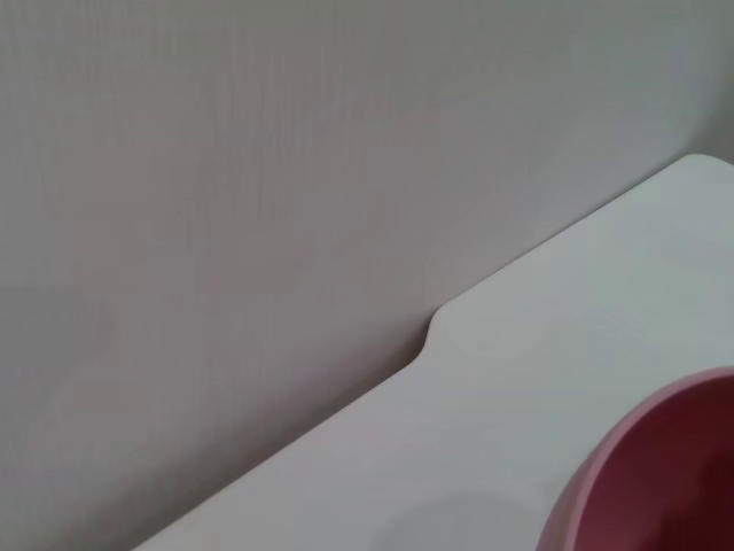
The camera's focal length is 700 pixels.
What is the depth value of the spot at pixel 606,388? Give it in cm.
About 43.5 centimetres.

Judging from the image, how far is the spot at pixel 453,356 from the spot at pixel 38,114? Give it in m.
About 0.296 metres.

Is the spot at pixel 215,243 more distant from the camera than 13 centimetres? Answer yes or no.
Yes.

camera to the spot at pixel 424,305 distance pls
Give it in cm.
About 46.3 centimetres.

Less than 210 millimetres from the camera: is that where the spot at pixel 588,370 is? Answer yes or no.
No.

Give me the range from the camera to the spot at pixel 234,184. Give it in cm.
About 28.6 centimetres.

